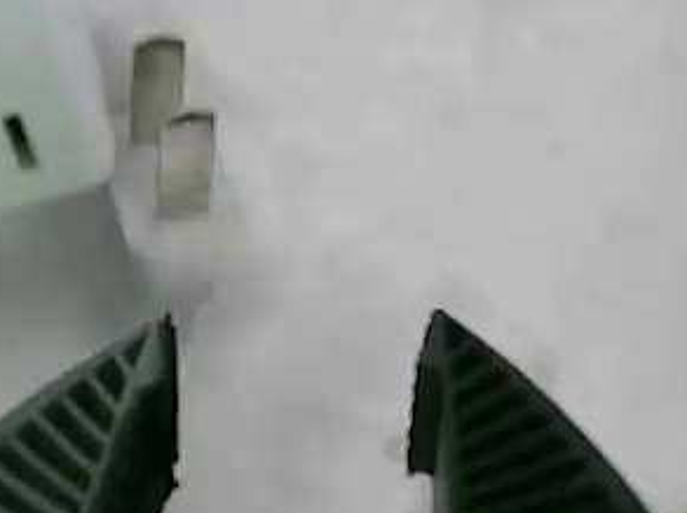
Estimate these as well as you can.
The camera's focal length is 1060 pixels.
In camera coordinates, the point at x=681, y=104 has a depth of 15.6 cm.
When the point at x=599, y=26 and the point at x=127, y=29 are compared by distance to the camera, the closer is the point at x=127, y=29.
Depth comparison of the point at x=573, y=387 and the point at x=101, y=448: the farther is the point at x=573, y=387.
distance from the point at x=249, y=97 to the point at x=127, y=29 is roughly 1.9 cm
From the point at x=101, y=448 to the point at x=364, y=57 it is 5.8 cm.
